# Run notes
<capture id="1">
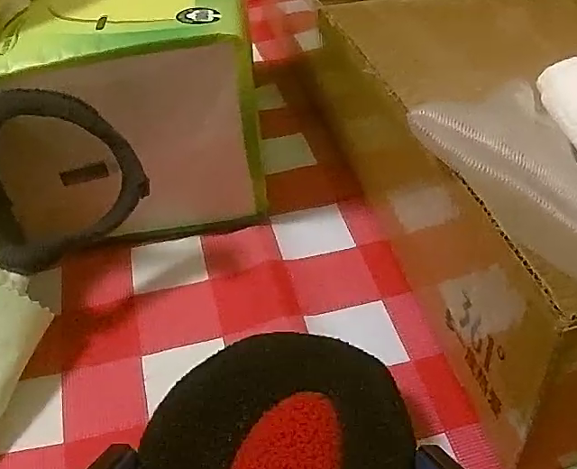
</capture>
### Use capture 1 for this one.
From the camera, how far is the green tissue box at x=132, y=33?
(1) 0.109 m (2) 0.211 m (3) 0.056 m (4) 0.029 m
2

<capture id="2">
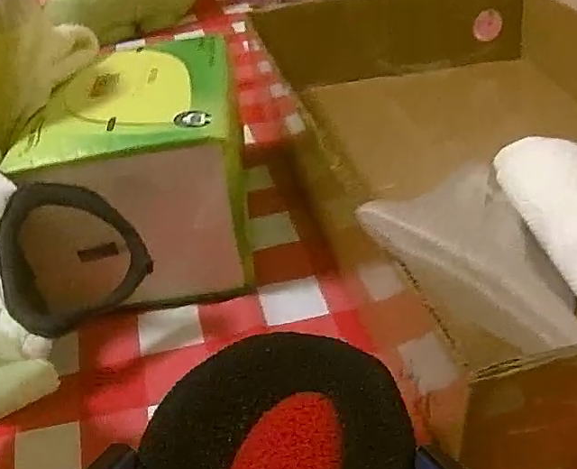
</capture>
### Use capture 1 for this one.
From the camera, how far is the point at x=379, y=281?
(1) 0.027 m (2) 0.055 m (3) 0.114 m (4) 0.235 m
4

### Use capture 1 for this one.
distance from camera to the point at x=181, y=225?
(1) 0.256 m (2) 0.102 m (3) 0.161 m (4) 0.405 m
1

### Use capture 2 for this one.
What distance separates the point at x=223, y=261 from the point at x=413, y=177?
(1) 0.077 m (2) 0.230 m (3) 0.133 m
3

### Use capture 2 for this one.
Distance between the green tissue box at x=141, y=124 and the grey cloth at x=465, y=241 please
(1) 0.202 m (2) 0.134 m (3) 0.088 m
2

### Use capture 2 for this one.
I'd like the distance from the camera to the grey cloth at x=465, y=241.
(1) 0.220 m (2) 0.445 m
1

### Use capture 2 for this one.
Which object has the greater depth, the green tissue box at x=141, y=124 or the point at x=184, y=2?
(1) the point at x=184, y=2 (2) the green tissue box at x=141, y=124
1

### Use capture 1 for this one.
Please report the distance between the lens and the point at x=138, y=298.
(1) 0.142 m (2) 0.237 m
2

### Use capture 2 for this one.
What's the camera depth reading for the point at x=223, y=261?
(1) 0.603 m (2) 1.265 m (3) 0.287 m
3

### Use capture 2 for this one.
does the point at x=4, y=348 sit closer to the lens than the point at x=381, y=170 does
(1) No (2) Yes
2

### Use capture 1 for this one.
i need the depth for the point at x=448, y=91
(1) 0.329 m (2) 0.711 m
1

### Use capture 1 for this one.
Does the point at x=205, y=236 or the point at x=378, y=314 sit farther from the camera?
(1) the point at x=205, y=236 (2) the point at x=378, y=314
1

